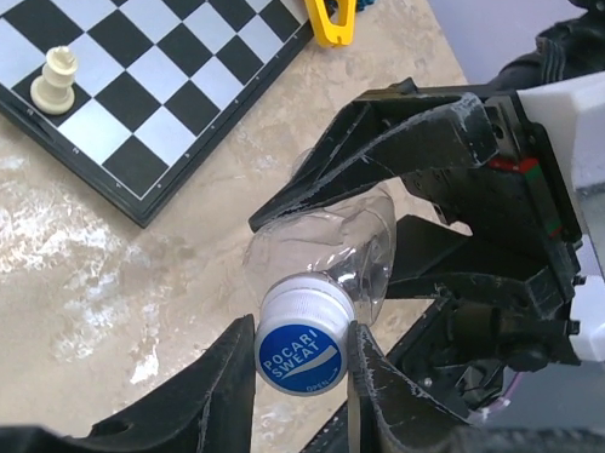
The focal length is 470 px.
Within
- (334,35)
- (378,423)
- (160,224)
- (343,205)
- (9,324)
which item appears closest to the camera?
(378,423)

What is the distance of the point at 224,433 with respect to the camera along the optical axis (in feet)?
0.275

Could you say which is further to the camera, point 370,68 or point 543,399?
point 543,399

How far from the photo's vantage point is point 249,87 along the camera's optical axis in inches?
16.78

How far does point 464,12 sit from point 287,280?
62.1 centimetres

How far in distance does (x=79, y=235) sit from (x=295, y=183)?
19.8cm

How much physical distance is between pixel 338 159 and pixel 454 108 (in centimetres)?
7.6

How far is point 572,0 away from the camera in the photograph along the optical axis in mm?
185

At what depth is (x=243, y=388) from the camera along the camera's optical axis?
10.4 centimetres

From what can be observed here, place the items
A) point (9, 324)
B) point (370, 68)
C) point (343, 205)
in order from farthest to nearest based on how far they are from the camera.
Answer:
point (370, 68) > point (9, 324) > point (343, 205)

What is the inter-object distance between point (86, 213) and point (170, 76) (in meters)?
0.126

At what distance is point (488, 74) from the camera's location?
2.167ft

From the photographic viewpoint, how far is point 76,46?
350mm

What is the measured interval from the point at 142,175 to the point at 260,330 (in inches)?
9.79

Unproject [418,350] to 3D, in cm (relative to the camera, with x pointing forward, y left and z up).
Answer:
(48.4, -12.2, -13.0)

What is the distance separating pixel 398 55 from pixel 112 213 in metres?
0.400

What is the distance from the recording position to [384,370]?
97 mm

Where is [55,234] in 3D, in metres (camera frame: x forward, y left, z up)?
(0.334, 0.171, -0.006)

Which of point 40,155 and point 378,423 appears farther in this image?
point 40,155

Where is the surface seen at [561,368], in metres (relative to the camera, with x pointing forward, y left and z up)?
(0.636, -0.366, -0.201)

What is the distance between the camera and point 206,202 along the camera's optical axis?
40.2 cm

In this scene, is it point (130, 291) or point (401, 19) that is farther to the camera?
point (401, 19)

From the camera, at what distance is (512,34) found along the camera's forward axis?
61.5cm
